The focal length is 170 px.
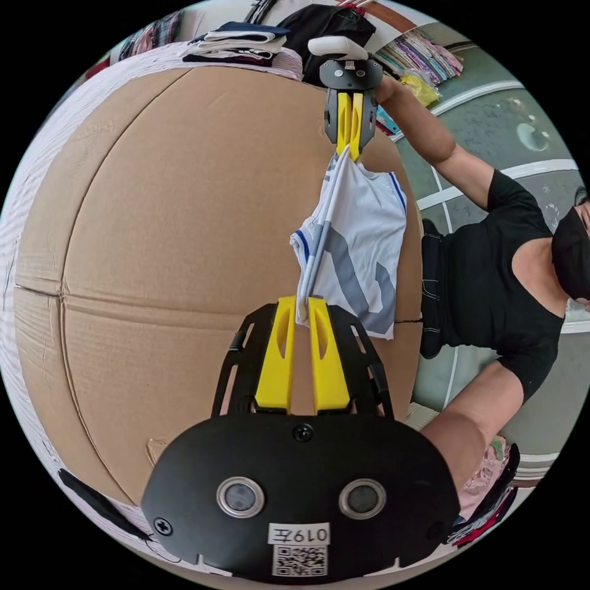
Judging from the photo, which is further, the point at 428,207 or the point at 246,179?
the point at 428,207

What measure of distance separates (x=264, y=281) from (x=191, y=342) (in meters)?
0.169

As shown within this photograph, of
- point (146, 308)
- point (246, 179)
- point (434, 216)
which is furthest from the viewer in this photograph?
point (434, 216)

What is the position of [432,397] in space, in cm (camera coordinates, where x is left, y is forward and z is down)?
(-149.5, 140.0, 109.9)

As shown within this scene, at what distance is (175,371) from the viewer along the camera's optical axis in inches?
9.72

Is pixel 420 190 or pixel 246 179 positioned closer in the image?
pixel 246 179

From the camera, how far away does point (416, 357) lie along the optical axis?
561 mm

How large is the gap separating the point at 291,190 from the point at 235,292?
9.35 inches

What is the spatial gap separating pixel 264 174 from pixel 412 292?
578mm

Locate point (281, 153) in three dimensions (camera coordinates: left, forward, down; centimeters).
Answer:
(3.8, 31.2, -33.2)

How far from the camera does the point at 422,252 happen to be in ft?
2.092

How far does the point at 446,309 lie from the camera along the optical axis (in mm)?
583

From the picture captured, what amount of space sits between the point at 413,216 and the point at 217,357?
827 millimetres

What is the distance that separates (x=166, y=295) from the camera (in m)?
0.241

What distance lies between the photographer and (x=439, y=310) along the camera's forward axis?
0.611 metres

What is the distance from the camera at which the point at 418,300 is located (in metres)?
0.567

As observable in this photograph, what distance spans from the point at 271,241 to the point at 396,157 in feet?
2.693

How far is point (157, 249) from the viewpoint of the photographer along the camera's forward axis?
9.27 inches

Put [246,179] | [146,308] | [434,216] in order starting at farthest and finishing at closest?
[434,216]
[246,179]
[146,308]

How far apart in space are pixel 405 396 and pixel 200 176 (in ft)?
3.025

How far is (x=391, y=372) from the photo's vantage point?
0.481 meters

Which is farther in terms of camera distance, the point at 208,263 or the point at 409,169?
the point at 409,169

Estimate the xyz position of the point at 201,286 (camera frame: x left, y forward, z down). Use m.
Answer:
(0.156, 0.255, -0.020)
